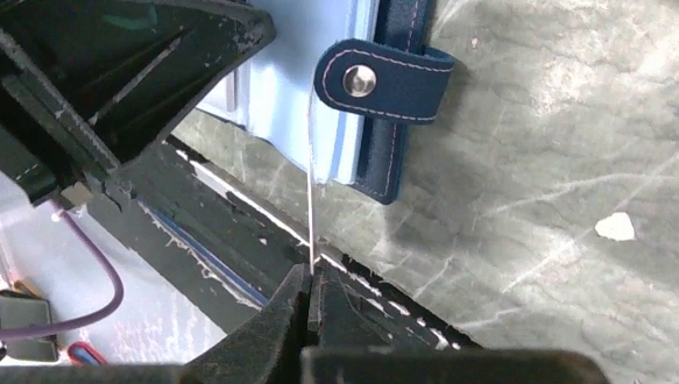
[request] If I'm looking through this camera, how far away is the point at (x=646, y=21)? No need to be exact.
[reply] 0.13 metres
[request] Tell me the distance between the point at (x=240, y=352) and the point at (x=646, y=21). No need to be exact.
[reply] 0.12 metres
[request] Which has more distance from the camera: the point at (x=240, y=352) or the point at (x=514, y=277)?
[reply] The point at (x=514, y=277)
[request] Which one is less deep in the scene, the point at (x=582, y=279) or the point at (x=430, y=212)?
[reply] The point at (x=582, y=279)
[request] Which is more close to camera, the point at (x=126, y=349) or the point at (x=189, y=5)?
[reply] The point at (x=189, y=5)
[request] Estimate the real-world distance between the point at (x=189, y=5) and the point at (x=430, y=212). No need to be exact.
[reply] 0.11 metres
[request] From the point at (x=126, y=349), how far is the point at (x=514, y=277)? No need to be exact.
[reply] 0.46 metres
